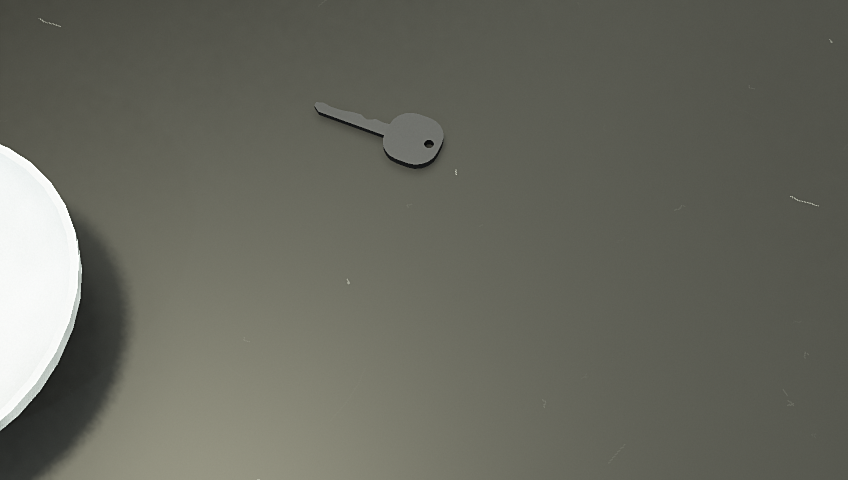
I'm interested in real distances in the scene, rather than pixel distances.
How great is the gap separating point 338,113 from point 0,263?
14.6 centimetres

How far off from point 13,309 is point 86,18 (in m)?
0.142

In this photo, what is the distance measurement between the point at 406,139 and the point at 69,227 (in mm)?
137

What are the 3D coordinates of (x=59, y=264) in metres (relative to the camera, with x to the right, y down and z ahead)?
(-0.137, 0.009, 0.383)

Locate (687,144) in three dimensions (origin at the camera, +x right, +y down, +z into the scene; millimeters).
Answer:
(109, -39, 422)

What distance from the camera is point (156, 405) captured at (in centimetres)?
37.6

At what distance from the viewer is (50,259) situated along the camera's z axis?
387 mm

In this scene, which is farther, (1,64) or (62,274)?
(1,64)

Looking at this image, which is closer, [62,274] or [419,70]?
[62,274]

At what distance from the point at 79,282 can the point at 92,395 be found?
46 millimetres

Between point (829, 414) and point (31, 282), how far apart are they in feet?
0.991

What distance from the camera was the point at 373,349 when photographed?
38.4cm

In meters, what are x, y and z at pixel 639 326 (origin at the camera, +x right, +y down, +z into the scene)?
(0.082, 0.033, 0.387)

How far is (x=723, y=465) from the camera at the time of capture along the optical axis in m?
0.363

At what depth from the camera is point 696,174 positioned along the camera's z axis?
41.6 cm

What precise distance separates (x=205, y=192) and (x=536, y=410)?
0.159 m

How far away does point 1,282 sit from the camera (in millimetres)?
395

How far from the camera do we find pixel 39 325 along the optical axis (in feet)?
1.253

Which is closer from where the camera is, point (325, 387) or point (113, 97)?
point (325, 387)

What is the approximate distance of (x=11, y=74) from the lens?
0.443 meters

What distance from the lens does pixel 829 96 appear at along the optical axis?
0.431 meters
